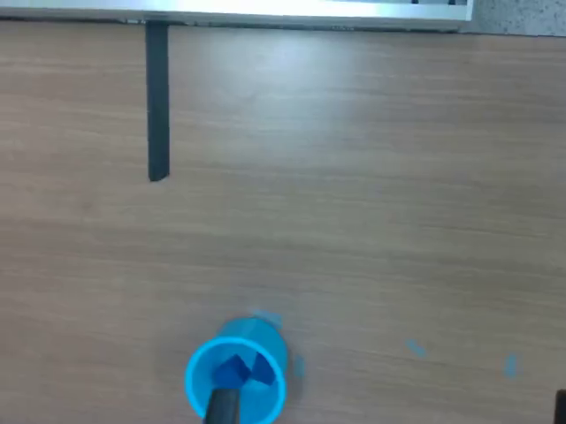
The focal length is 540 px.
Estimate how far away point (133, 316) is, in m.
0.608
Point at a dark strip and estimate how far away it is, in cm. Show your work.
Location: (156, 101)
Endpoints: (147, 101), (169, 101)
Size in pixels = 169 − 147 = 22 px
True size ≈ 2.3 cm
Depth = focal length × true size ÷ size in pixels = 540 × 2.3 ÷ 22 = 56.5 cm
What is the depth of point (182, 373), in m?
0.612
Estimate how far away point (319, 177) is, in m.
0.546
